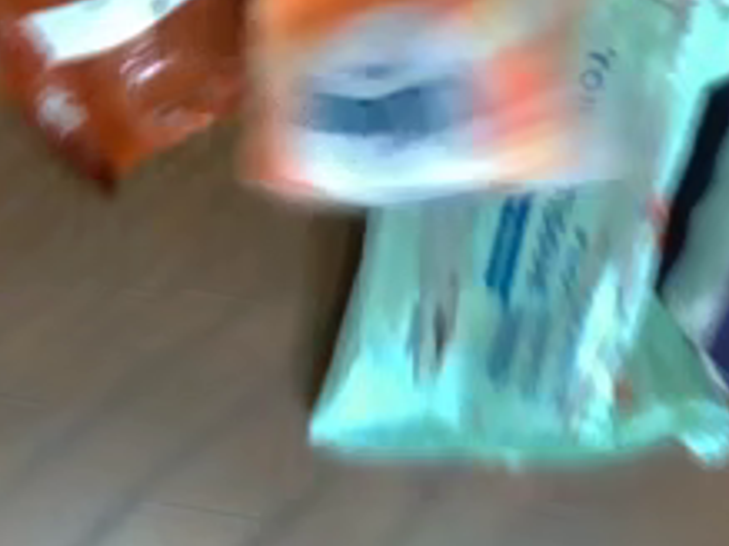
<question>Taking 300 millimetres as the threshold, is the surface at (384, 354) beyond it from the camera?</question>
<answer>no</answer>
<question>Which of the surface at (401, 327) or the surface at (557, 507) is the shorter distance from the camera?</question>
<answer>the surface at (401, 327)</answer>
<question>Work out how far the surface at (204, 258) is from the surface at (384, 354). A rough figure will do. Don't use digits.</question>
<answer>forty-one millimetres</answer>
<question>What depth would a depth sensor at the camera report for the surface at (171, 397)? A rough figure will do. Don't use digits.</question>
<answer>two hundred fourteen millimetres</answer>
